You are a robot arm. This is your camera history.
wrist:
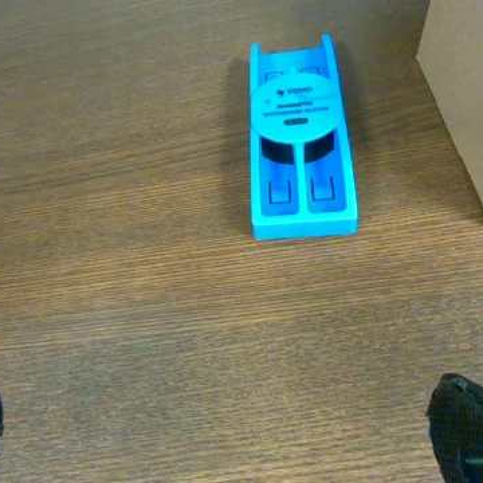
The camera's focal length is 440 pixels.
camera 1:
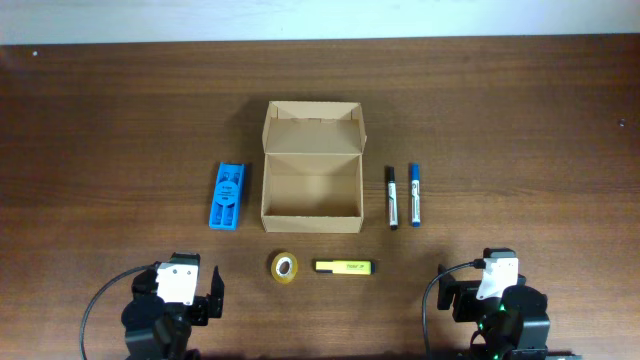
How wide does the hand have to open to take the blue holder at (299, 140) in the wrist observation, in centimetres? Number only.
5.2

